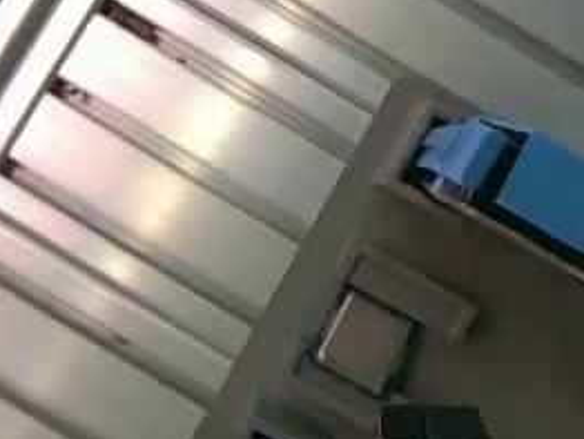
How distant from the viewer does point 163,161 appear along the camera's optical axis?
38.3cm

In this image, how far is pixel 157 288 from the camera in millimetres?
387

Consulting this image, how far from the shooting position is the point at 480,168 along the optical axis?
21.2 centimetres

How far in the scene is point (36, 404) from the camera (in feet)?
1.299

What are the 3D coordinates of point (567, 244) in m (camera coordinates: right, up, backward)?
(0.068, -0.006, -0.216)

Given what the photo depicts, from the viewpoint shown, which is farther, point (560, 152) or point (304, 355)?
point (304, 355)

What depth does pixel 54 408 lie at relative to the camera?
39.5 centimetres

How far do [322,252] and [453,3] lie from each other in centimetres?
12.1

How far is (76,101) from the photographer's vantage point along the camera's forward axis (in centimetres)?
38.8

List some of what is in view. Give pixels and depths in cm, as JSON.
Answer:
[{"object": "disk", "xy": [551, 192], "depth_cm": 21.6}, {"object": "processor chip", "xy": [368, 337], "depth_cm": 36.7}]

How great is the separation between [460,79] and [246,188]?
0.103 metres

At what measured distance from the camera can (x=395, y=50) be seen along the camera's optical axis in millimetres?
373

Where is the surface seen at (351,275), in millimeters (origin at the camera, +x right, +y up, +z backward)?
(25, -22, -365)

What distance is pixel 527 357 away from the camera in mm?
372

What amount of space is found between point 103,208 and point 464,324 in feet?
0.521

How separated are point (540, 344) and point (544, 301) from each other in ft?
0.058

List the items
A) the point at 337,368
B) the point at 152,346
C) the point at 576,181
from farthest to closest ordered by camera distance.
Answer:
the point at 152,346, the point at 337,368, the point at 576,181

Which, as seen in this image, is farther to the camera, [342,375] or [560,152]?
[342,375]
